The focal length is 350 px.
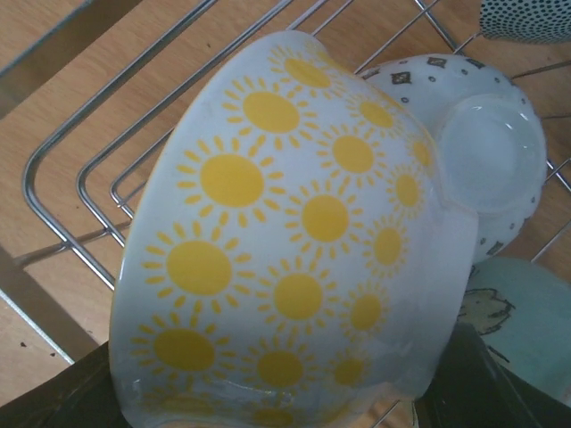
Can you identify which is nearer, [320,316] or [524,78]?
[320,316]

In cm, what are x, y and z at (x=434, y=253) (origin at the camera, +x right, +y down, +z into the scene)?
(3.1, 0.9, 7.1)

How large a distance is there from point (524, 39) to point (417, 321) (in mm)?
164

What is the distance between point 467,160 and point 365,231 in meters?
0.086

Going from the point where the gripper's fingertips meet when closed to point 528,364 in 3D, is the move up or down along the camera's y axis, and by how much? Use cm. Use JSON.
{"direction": "down", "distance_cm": 2.9}

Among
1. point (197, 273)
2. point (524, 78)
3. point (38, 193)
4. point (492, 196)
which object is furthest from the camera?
point (524, 78)

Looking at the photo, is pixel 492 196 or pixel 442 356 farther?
pixel 492 196

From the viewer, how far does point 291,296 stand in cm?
6.2

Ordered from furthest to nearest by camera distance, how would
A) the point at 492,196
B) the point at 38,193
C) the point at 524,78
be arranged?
the point at 524,78 > the point at 38,193 > the point at 492,196

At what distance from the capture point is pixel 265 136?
6.4 cm

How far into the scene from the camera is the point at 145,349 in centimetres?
6.2

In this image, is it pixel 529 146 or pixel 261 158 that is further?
pixel 529 146

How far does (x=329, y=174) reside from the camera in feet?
0.213

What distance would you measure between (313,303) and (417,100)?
0.353 feet

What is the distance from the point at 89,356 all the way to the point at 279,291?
1.56 inches

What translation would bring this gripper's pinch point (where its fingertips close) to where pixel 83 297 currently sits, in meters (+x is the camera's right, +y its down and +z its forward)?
(-0.113, 0.015, 0.100)

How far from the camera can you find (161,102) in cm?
19.5

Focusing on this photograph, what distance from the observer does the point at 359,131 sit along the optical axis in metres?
0.070

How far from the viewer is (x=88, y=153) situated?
0.196 meters

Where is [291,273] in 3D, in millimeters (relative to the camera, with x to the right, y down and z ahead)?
(1, 11, 62)

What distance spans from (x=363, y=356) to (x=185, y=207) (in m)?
0.043

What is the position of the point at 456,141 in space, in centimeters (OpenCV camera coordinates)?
(6.3, -2.6, 12.8)

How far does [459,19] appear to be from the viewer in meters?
0.225

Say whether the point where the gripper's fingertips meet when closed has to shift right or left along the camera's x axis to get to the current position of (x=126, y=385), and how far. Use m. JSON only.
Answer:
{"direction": "left", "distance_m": 0.030}

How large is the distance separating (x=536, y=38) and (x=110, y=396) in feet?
0.689

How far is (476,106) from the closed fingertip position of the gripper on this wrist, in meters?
0.106

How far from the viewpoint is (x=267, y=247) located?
0.061 m
